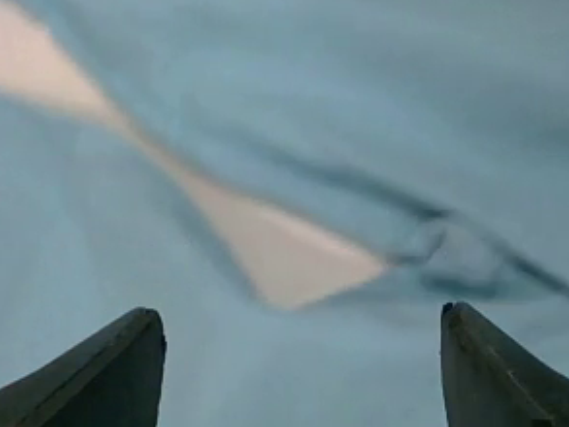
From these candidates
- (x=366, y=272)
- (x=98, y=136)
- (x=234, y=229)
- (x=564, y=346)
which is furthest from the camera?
(x=98, y=136)

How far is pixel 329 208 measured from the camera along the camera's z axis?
315 mm

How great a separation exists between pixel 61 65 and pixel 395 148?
0.21 meters

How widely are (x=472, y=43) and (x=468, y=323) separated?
21.1cm

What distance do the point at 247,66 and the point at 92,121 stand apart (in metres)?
0.10

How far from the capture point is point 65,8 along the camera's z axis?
0.43 metres

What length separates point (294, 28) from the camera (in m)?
0.35

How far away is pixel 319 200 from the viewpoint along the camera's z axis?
12.50 inches

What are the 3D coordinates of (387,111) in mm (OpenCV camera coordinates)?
(42, -42, 314)

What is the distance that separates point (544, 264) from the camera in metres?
0.27

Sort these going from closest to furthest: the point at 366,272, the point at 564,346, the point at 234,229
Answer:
the point at 564,346, the point at 366,272, the point at 234,229

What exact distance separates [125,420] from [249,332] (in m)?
0.20

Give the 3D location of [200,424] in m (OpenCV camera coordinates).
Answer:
(-0.035, 0.089, 0.325)

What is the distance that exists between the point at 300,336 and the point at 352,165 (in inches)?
2.86

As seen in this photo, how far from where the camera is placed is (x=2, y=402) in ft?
0.32

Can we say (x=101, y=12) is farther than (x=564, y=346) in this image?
Yes

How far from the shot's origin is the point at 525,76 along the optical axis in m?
0.30

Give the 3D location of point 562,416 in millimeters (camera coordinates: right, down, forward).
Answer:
(32, 24, 87)

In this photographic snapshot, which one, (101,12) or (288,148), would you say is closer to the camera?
(288,148)

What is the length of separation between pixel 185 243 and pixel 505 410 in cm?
26.6

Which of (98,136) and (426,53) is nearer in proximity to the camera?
(426,53)

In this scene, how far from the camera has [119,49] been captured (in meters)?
0.39

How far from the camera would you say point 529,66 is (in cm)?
30.1
